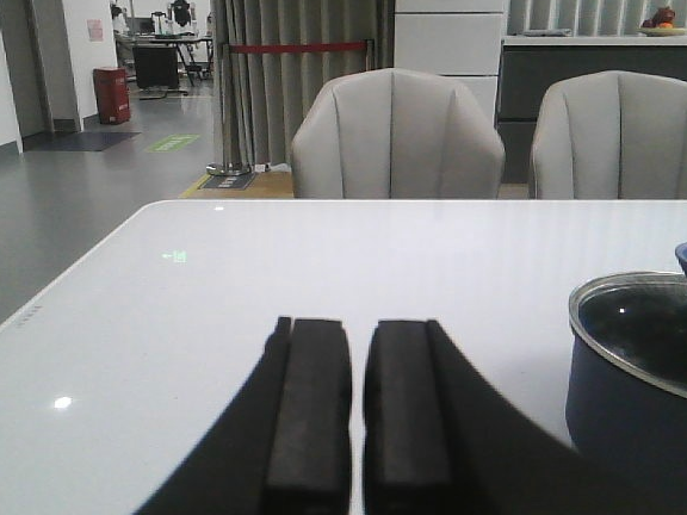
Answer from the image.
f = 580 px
Query: Find the saucepan. Give the pixel, then the depth in millimetres.
Result: <644, 404>, 322 mm
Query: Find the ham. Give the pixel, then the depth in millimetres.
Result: I don't see any ham in this image.
